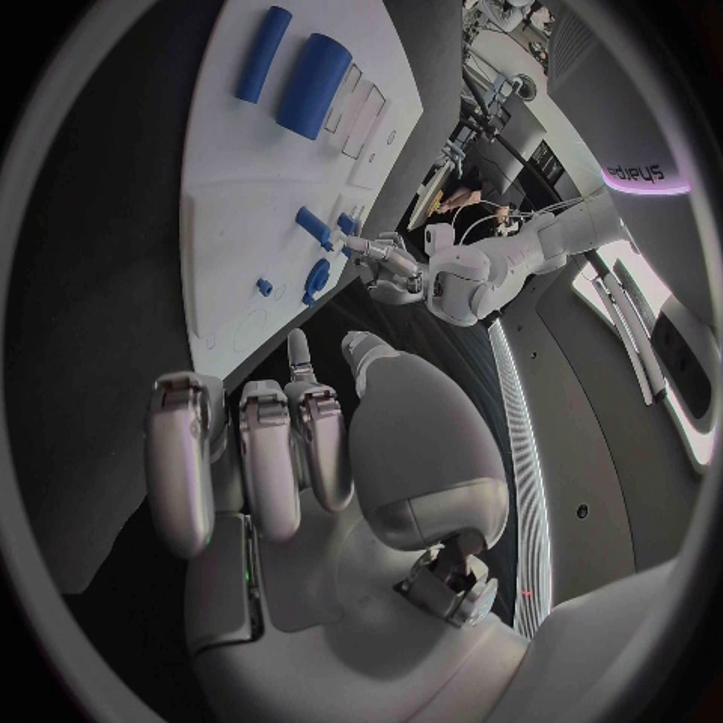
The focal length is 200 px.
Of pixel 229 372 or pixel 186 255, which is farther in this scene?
pixel 229 372

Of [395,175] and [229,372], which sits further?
[395,175]

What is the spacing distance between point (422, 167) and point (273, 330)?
60.8 centimetres

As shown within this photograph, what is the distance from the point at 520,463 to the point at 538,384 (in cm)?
69.1

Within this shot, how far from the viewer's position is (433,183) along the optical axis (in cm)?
132.9

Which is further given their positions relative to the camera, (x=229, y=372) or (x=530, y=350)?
(x=530, y=350)

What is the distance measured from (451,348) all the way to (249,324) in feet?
5.39

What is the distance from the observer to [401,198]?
546 mm

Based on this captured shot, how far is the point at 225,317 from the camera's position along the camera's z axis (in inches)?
6.79

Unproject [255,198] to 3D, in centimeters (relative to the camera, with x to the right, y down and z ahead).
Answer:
(-7.7, -10.0, 12.5)

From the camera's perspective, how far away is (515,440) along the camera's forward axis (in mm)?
1412

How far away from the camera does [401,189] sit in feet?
1.61

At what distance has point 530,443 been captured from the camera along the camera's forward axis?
4.141 ft

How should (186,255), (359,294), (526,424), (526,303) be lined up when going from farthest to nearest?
(526,303)
(526,424)
(359,294)
(186,255)

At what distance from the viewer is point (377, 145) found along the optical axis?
0.22 meters

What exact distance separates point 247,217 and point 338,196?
16.7 centimetres

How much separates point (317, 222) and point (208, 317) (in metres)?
0.13

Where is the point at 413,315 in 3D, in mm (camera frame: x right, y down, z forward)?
(427, -271, 1460)

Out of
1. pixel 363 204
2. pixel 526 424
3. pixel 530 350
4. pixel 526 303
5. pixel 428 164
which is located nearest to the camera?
pixel 363 204

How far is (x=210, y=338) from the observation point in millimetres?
185

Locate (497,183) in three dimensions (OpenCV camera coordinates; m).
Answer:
(1.058, -1.066, 1.068)

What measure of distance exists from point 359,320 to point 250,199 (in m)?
0.92

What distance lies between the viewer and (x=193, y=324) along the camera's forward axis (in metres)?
0.14
